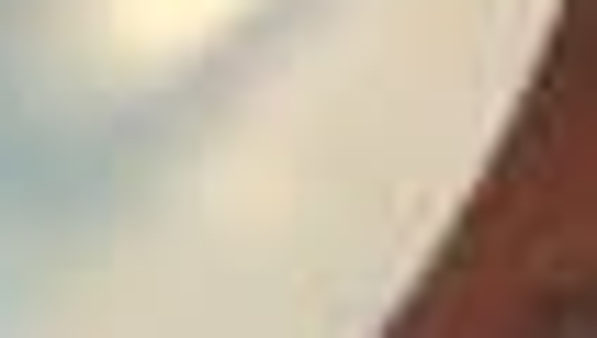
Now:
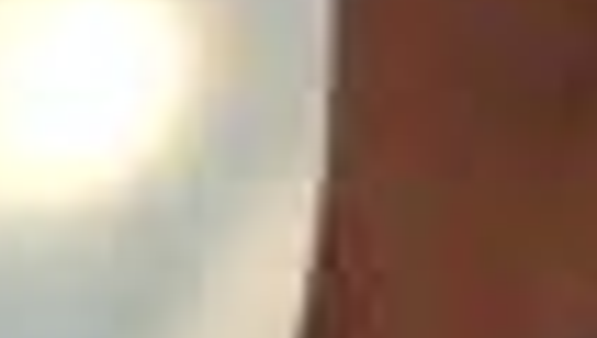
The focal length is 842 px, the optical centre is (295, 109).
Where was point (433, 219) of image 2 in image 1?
hidden
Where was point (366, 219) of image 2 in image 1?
hidden
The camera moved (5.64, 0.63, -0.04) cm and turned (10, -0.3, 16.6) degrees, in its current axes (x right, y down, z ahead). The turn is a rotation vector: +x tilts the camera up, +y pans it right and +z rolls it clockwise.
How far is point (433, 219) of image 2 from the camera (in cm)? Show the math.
Match in image 1: hidden, so can't triangulate
Depth ~ 110.6 cm
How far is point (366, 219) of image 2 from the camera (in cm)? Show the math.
Match in image 1: hidden, so can't triangulate
Depth ~ 108.2 cm
